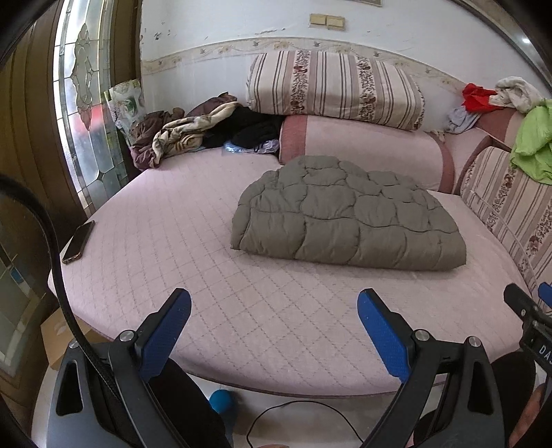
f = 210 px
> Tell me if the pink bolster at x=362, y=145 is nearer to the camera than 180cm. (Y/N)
Y
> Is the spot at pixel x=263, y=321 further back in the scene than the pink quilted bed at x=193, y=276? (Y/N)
N
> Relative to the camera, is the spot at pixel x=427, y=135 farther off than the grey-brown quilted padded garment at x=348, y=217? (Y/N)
Y
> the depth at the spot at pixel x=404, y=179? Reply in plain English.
Depth: 52.9cm.
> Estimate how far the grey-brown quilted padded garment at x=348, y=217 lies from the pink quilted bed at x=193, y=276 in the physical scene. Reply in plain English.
Around 29.5cm.
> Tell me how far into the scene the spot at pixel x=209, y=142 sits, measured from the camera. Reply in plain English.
It's roughly 88.6cm from the lens.
